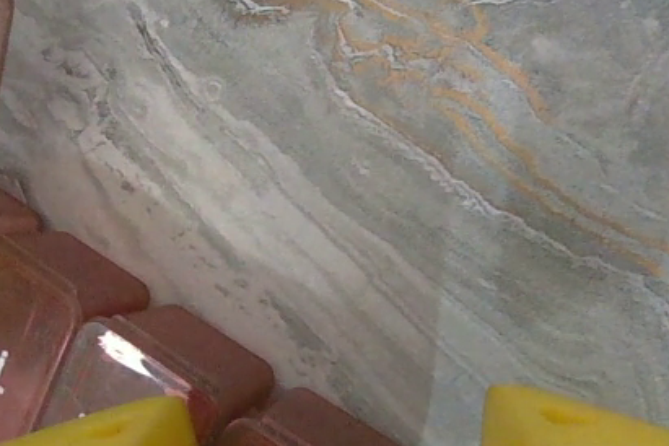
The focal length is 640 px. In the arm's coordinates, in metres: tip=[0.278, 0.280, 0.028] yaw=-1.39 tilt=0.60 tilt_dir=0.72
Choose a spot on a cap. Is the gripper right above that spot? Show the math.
Cap: pixel (20, 293)
Going straight down, the gripper lands at: (362, 394)
Gap right in the image ≈ -0.054 m
Gap up in the image ≈ 0.018 m
Image right, in the arm's axes = (cos(yaw), sin(yaw)) = (cos(-1.39), sin(-1.39)) = (0.180, -0.984)
Image up, in the arm's axes = (-sin(yaw), cos(yaw)) = (0.984, 0.180)
Move = gap right * image right + gap up * image up = -0.054 * (0.180, -0.984) + 0.018 * (0.984, 0.180) = (0.008, 0.056) m
Target = tip + move = (0.278, 0.280) + (0.008, 0.056) = (0.286, 0.336) m
Length of the move = sqrt(0.008^2 + 0.056^2) = 0.057 m
Lined up (within 0.02 m)? 0.057 >= 0.02, so no
